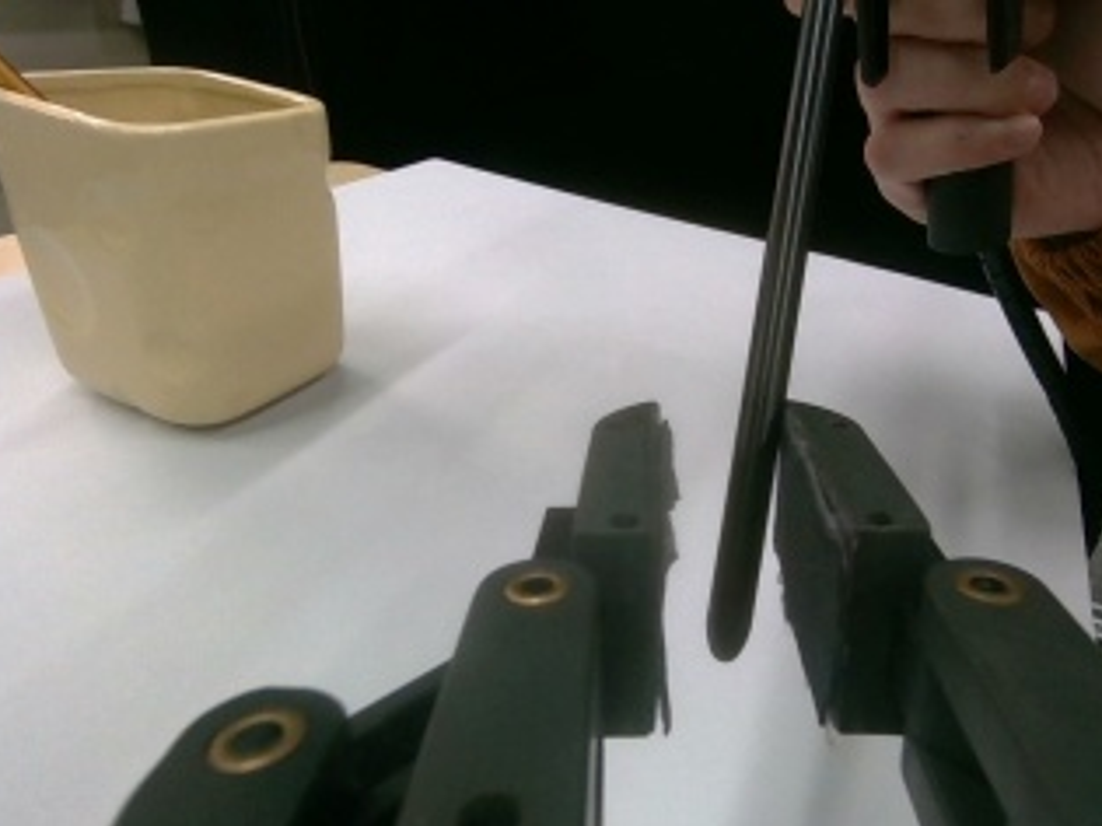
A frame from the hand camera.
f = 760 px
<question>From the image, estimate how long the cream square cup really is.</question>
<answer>Approximately 0.137 meters.</answer>
